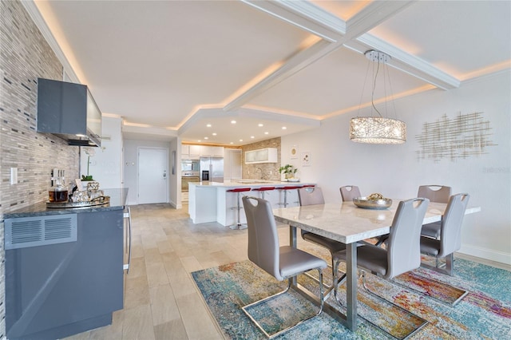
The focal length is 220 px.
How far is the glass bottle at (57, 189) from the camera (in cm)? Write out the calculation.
Edges: (58, 177), (58, 202)
Physical span ~ 20.5 cm
Span in pixels = 202 - 177 = 25 px
Depth = focal length * physical span / span in pixels = 220 * 20.5 / 25 = 180.4 cm
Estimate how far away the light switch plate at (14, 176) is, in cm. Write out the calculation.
Edges: (14, 167), (14, 184)
Physical span ~ 11.6 cm
Span in pixels = 184 - 167 = 17 px
Depth = focal length * physical span / span in pixels = 220 * 11.6 / 17 = 150.1 cm
